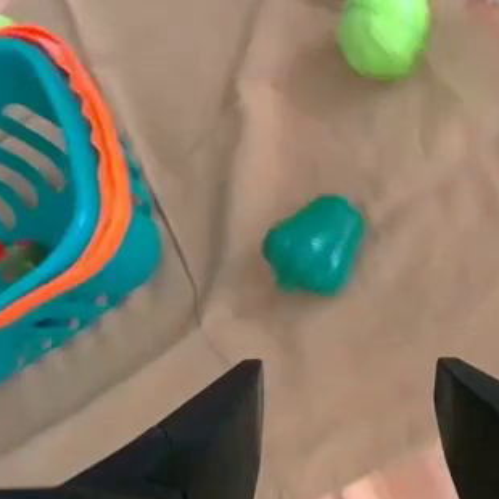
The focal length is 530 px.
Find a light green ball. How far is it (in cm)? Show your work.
Position in the image: (383, 26)
Edges: (338, 40), (427, 40)
Size in pixels = 427 - 338 = 89 px
Real size ~ 4.8 cm
Depth = focal length * real size / size in pixels = 530 * 4.8 / 89 = 28.6 cm
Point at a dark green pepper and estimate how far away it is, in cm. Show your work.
Position in the image: (313, 243)
Edges: (275, 279), (363, 222)
Size in pixels = sqrt((363 - 275)**2 + (279 - 222)**2) = 105 px
Real size ~ 5.5 cm
Depth = focal length * real size / size in pixels = 530 * 5.5 / 105 = 27.8 cm
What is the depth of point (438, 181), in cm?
28.5
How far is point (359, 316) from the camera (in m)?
0.29
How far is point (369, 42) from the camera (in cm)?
27.5
